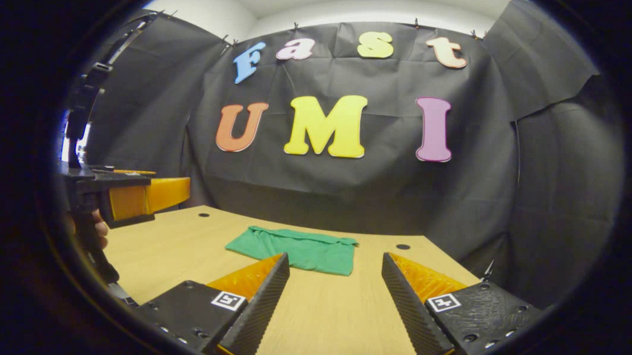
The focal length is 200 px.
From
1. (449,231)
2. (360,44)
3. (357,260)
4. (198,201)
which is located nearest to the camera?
(357,260)

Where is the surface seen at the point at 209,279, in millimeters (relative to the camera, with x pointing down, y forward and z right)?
(268, 327, -257)

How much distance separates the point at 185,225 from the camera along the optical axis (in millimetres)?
604

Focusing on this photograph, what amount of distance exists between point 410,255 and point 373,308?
11.92 inches

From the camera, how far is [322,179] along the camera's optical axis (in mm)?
757

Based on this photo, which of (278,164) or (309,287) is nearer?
(309,287)

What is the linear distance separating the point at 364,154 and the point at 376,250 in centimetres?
40.9

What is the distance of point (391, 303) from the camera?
29.8 centimetres

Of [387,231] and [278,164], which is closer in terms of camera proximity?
[387,231]

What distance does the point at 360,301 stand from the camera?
1.044 ft

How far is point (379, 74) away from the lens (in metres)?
0.741

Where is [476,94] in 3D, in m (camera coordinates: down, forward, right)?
(-0.445, 0.562, 0.736)

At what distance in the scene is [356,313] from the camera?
0.278 metres

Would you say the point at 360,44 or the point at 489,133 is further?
the point at 360,44

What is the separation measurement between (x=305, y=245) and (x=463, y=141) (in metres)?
0.767

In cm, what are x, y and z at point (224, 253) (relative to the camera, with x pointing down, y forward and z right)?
(25.2, 47.0, -27.5)

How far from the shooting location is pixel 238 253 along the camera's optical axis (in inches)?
19.30

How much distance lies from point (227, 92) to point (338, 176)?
0.883 meters

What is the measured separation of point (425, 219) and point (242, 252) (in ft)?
2.281

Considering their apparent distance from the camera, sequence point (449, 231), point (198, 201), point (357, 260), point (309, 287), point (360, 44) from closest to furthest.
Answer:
point (309, 287), point (357, 260), point (449, 231), point (360, 44), point (198, 201)

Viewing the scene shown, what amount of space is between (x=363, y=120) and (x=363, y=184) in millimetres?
302

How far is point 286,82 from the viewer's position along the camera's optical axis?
0.860 m

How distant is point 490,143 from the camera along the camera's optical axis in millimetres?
545
